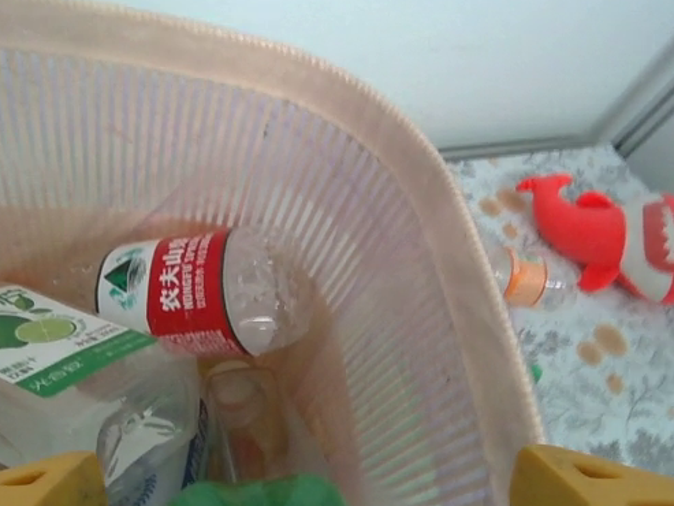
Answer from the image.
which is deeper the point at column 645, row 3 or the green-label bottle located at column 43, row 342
The point at column 645, row 3

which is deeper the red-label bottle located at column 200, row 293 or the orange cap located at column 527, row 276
The orange cap

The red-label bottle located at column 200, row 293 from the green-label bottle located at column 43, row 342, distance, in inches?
About 2.6 inches

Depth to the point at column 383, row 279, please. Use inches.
About 8.7 inches

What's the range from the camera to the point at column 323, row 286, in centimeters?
About 26.1 centimeters

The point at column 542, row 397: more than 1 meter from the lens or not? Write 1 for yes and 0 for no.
0

